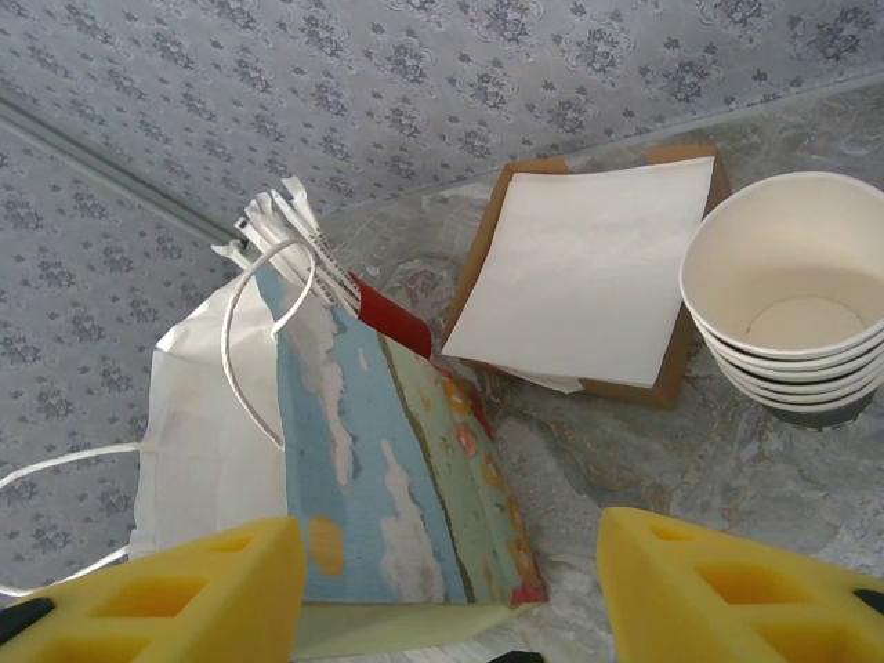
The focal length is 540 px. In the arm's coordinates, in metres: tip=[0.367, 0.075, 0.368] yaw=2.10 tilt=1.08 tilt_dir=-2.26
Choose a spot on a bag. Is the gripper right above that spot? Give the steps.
Bag: pixel (388, 475)
Spot straight below the gripper: (755, 612)
Gap right in the picture ≈ -0.163 m
Gap up in the picture ≈ 0.078 m
Picture right, in the arm's axes = (cos(yaw), sin(yaw)) = (cos(2.10), sin(2.10)) = (-0.505, 0.863)
Picture up, in the arm's axes = (-sin(yaw), cos(yaw)) = (-0.863, -0.505)
Move = gap right × picture right + gap up × picture up = -0.163 × (-0.505, 0.863) + 0.078 × (-0.863, -0.505) = (0.015, -0.180) m
Target = tip + move = (0.367, 0.075) + (0.015, -0.180) = (0.382, -0.105) m
Length of the move = √(0.015² + (-0.180)²) = 0.181 m
Lined up (within 0.02 m)? 0.181 ≥ 0.02, so no
